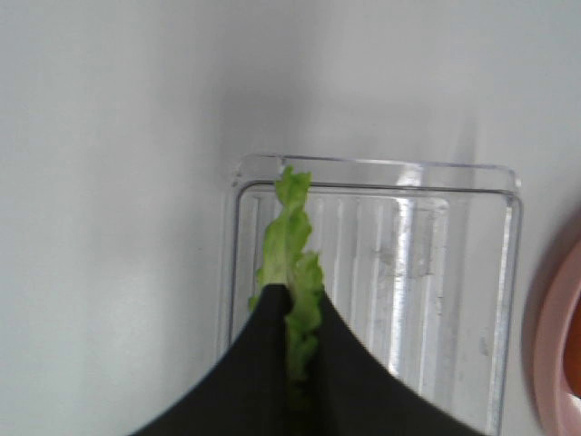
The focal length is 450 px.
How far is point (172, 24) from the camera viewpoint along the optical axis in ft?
0.712

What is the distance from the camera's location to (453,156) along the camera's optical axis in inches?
10.00

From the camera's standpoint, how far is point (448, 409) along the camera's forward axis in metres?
0.263

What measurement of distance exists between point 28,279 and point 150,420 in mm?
92

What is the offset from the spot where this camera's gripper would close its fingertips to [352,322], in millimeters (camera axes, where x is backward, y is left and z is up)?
(-127, -35, -37)

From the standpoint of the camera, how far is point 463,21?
9.78 inches

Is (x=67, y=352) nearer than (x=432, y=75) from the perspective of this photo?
Yes

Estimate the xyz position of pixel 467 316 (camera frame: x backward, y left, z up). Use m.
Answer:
(-0.264, -0.104, -0.069)

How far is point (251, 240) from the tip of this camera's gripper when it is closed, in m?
0.114

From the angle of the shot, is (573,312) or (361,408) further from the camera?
(573,312)

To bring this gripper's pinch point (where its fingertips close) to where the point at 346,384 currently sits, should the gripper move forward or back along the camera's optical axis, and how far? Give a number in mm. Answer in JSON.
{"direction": "back", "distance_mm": 48}

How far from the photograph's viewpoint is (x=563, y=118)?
0.876ft

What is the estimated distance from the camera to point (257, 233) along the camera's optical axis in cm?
23.2

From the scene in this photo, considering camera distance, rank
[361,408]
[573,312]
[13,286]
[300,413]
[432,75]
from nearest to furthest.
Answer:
[361,408]
[300,413]
[13,286]
[432,75]
[573,312]

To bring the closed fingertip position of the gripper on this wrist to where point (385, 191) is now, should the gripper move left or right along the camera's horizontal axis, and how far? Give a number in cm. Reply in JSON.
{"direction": "right", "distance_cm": 5.3}

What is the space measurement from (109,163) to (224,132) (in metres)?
0.057

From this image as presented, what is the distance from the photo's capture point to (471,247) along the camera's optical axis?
261mm

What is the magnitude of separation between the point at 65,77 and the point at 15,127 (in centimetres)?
3.2

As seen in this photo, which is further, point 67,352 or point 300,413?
point 67,352

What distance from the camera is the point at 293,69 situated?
23.1cm

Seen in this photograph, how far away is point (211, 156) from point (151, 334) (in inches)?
3.70

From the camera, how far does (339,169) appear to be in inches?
9.46

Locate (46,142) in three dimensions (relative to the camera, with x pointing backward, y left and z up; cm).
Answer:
(-20.9, 11.2, 2.6)

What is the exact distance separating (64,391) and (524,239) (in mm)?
262

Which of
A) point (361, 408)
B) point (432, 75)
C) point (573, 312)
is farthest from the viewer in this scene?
point (573, 312)

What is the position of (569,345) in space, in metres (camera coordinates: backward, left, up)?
(-0.267, -0.166, -0.087)

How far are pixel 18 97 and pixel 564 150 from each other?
0.294 m
